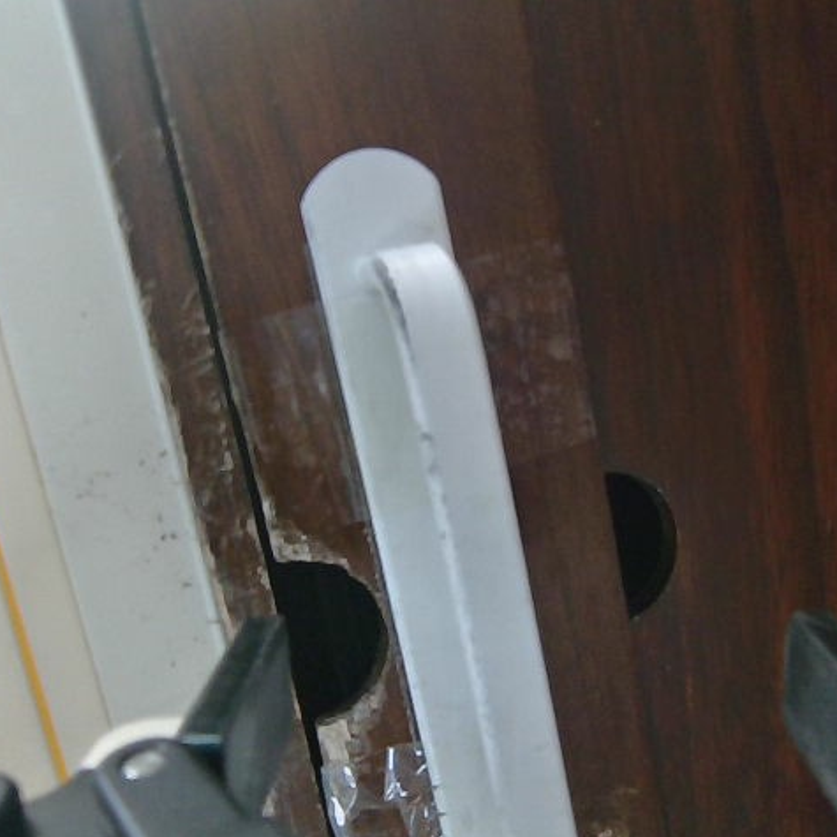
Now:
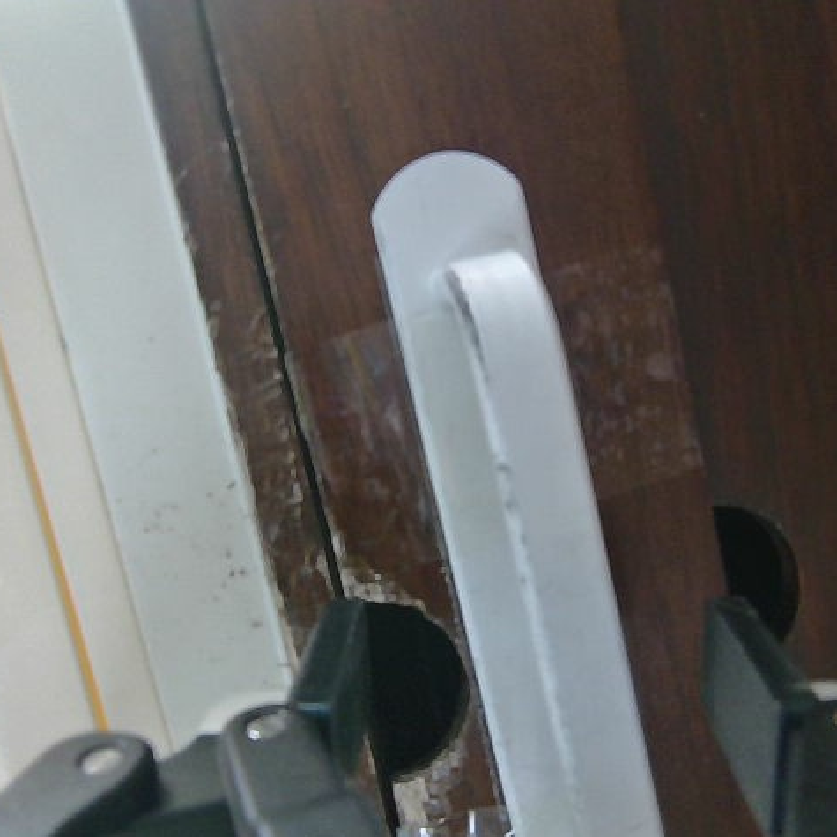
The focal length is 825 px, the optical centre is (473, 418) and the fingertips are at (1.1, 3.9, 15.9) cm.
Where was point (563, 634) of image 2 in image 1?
[477, 583]
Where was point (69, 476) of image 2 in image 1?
[2, 445]
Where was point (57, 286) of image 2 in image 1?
out of view
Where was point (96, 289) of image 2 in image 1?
[29, 266]
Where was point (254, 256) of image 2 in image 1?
[188, 238]
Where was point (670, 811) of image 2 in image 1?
[567, 741]
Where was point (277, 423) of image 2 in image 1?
[209, 396]
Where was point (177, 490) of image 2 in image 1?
[109, 459]
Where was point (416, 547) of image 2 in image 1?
[341, 509]
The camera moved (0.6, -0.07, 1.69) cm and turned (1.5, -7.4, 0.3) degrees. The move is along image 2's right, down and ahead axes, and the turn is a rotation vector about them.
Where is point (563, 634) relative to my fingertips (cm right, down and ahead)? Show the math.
In image 1: (477, 583)
Lens distortion: small
With the camera's turn undone = (477, 583) rotated by (-1.5, 7.4, -0.3) degrees = (585, 607)
Parallax in y = 607 - 634 = -27 px
Pixels from centre = 607 - 418 = 189 px
Depth = (focal length * move down - pixels from centre * move ahead) / parallax = (825 * (-0.07) - 189 * 1.69) / (-27) = (-57.75 - 319.41) / (-27) = -377.16 / (-27) = 14.0 cm
Right of the camera = (x - centre x) * depth / focal length = (563 - 473) * 14.0 / 825 = 1.5 cm
Down from the camera = (y - centre y) * depth / focal length = (634 - 418) * 14.0 / 825 = 3.7 cm
Offset = (right, down, depth) - fingertips = (1.5, 3.7, 14.0) - (1.1, 3.9, 15.9) = (0.4, -0.2, -1.9) cm
Between the fingers? yes
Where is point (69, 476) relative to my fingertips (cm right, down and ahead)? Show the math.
In image 1: (2, 445)
Lens distortion: small
With the camera's turn undone = (2, 445) rotated by (-1.5, 7.4, -0.3) degrees = (134, 466)
Parallax in x = 134 - 69 = 65 px
Pixels from centre = 134 - 473 = -339 px
Depth = (focal length * move right - pixels from centre * move ahead) / parallax = (825 * 0.6 - (-339) * 1.69) / 65 = (495 - (-572.91)) / 65 = 1067.91 / 65 = 16.4 cm
Right of the camera = (x - centre x) * depth / focal length = (69 - 473) * 16.4 / 825 = -8.0 cm
Down from the camera = (y - centre y) * depth / focal length = (476 - 418) * 16.4 / 825 = 1.2 cm
Offset = (right, down, depth) - fingertips = (-8.0, 1.2, 16.4) - (1.1, 3.9, 15.9) = (-9.1, -2.7, 0.5) cm
Between the fingers? no
